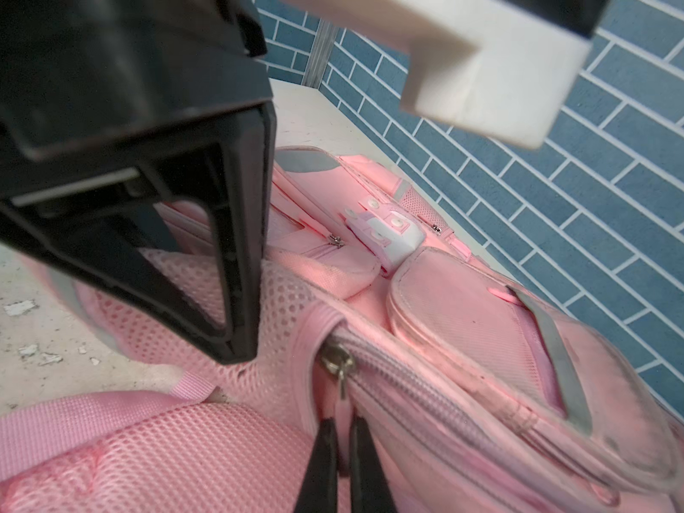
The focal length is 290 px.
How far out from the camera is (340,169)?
305 millimetres

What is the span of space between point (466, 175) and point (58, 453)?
1.996 feet

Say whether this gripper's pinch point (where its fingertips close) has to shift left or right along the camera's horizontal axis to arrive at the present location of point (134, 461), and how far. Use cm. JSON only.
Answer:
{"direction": "left", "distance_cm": 9.2}

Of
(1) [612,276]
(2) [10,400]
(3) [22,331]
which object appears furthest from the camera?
(1) [612,276]

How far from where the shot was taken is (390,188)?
354 mm

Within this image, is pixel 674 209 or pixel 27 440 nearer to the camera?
pixel 27 440

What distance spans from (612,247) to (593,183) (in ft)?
0.308

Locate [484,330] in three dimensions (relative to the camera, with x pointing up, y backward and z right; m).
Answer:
(-0.043, -0.179, 0.088)

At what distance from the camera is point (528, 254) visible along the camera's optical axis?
0.510 meters

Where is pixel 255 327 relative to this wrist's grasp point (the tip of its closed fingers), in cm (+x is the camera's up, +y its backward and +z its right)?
(3.2, 0.0, -2.6)

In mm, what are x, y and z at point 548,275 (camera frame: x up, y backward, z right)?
(-32, -496, 353)

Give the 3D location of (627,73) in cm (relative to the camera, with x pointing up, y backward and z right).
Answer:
(22.7, -39.5, 37.8)

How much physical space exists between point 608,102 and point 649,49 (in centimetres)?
5.9

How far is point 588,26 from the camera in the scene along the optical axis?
57 millimetres

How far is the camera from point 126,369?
0.551 feet

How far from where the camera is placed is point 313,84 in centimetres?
74.9

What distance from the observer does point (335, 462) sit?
2.91 inches

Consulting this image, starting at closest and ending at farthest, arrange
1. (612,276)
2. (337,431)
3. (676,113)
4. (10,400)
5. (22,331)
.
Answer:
(337,431), (10,400), (22,331), (676,113), (612,276)

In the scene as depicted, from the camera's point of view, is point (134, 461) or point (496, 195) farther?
point (496, 195)

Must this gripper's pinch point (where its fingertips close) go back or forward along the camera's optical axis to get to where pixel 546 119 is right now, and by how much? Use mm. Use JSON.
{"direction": "back", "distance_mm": 29}

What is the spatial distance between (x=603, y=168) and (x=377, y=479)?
1.780ft

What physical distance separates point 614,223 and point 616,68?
0.644ft

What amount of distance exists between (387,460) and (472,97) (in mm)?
99

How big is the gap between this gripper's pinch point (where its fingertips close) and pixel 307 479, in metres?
0.026

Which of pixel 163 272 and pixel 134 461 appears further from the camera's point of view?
pixel 134 461

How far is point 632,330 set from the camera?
0.435m

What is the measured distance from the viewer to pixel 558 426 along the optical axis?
0.118 m
